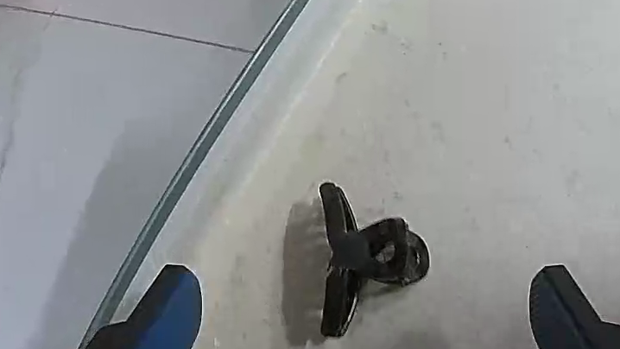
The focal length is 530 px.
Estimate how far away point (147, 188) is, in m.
0.77
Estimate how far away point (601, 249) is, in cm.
14.8
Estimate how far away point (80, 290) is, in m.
0.70
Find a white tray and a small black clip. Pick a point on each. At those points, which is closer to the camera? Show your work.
White tray: pixel (471, 66), depth ≈ 17.8 cm
Small black clip: pixel (389, 252), depth ≈ 13.8 cm
Compare the depths: 13.8 < 17.8
Answer: small black clip
